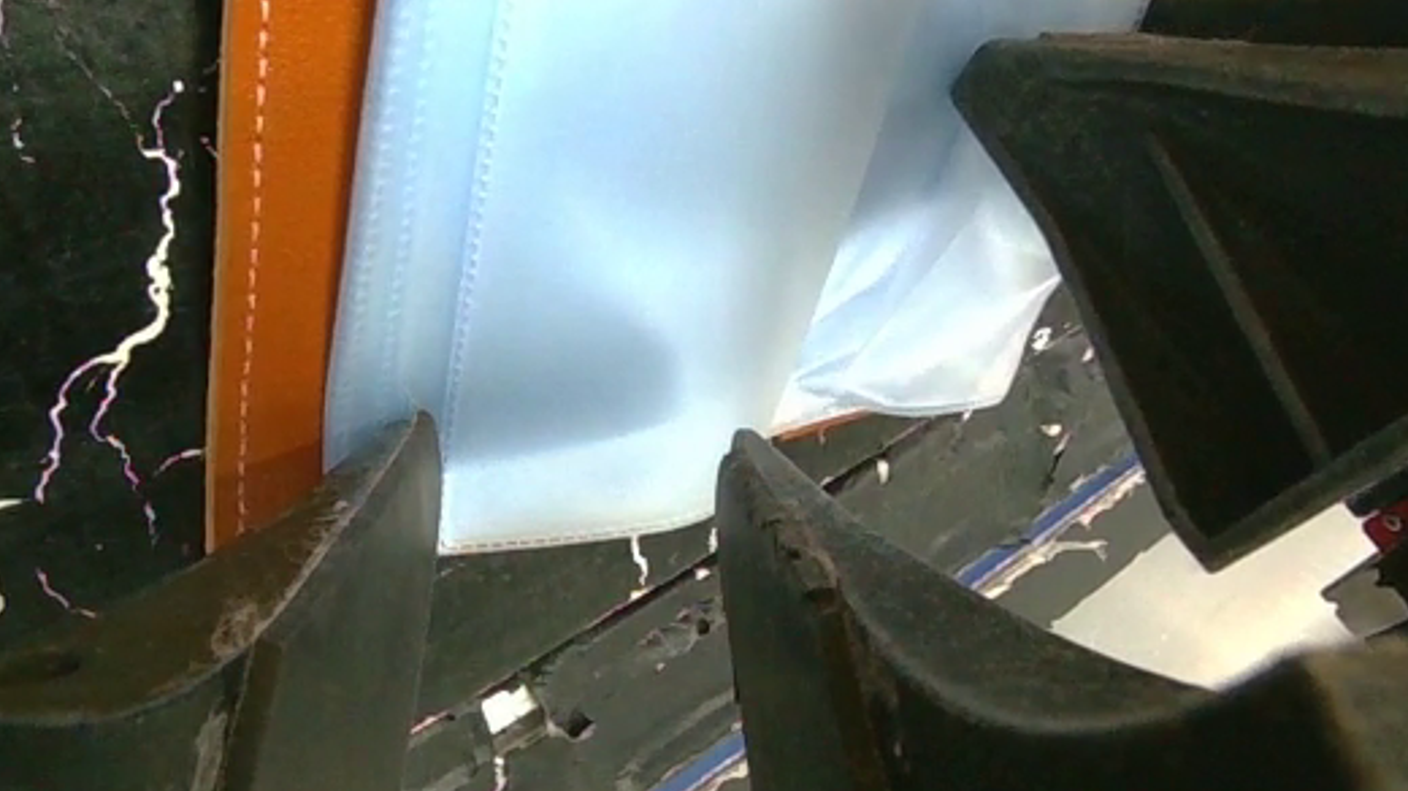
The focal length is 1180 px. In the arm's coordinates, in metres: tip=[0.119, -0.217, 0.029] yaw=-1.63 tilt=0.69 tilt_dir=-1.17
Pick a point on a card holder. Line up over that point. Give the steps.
Card holder: at (689, 234)
Where the gripper would land: (528, 405)
Offset right in the image ≈ 0.024 m
Offset up in the image ≈ 0.019 m
Image right, in the arm's axes = (cos(yaw), sin(yaw)) = (cos(-1.63), sin(-1.63)) = (-0.059, -0.998)
Image up, in the arm's axes = (-sin(yaw), cos(yaw)) = (0.998, -0.059)
Move = offset right × image right + offset up × image up = 0.024 × (-0.059, -0.998) + 0.019 × (0.998, -0.059) = (0.018, -0.025) m
Goal = tip + move = (0.119, -0.217) + (0.018, -0.025) = (0.137, -0.242) m
Distance to move = √(0.018² + (-0.025)²) = 0.031 m
Already lined up (within 0.02 m)? 0.031 ≥ 0.02, so no
